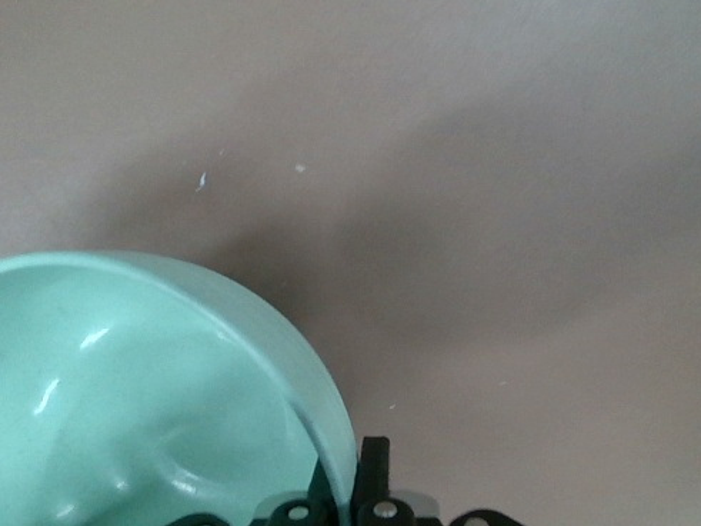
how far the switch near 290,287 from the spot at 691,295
Not in frame.
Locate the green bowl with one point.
117,405
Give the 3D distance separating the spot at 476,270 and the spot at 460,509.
Around 15.6 cm.
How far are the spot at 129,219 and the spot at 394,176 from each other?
Around 15.6 cm.
